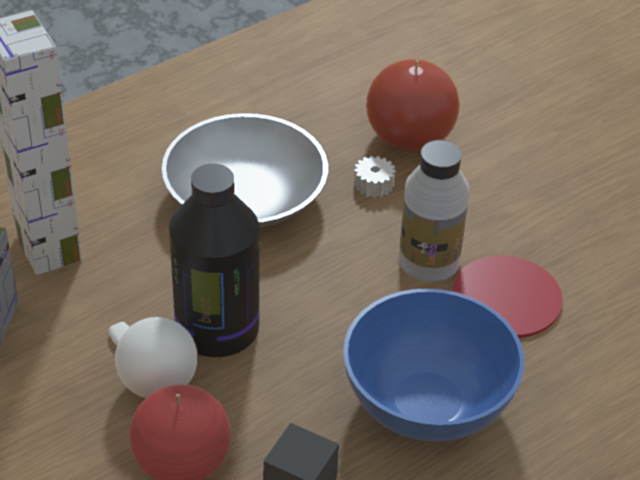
The estimated distance from the bowl at (433, 363) to the bottle at (216, 264) is 7.2 inches.
The spot at pixel (342, 23) and the ball at (155, 356) sit about 19.5 inches from each other.
The distance between the camera and the bowl at (433, 363) comes out to 41.8 inches.
